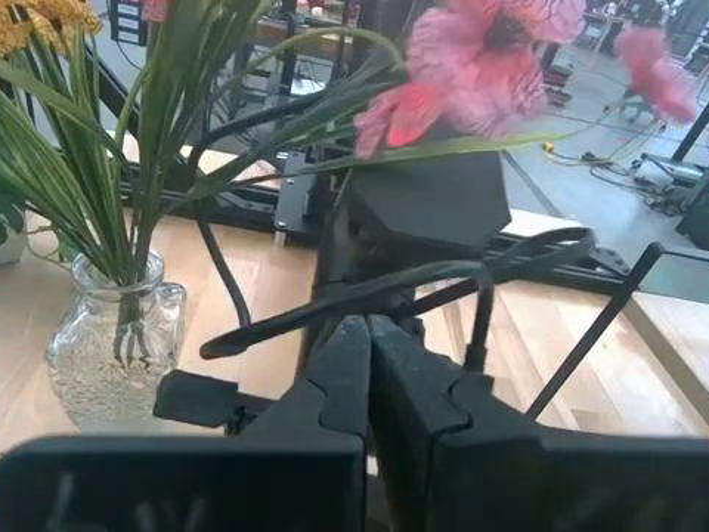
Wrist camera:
**Camera-to-spot at (564, 272) range? (Unit: millimeters) Use a full sentence.**
The photo places the spot at (564, 272) at a depth of 584 mm.

**Is the spot at (188, 260) less than 1000 mm out from the lens? (Y/N)**
Y.

**Check whether the distance from the camera to the spot at (213, 392) exceeds 500 mm. (Y/N)**
N.

**Tell which is farther away: the spot at (612, 331) or the spot at (34, 389). Use a full sentence.**
Between the spot at (612, 331) and the spot at (34, 389), the one lying at greater depth is the spot at (612, 331).

**Depth estimate for the spot at (5, 376), please. (Unit: millimeters) Use a full sentence.**
The spot at (5, 376) lies at roughly 310 mm from the camera.

